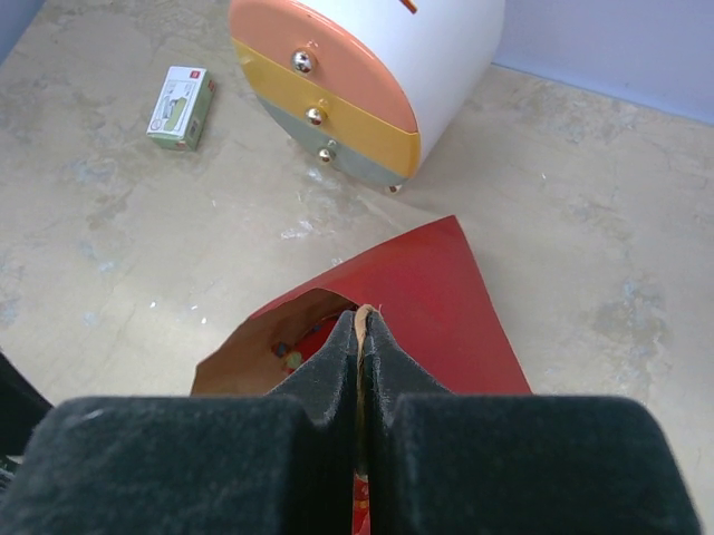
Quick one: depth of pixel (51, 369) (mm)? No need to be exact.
534
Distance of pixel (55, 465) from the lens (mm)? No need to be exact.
31
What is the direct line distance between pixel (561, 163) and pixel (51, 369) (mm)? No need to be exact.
695
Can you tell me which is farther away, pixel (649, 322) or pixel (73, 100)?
pixel (73, 100)
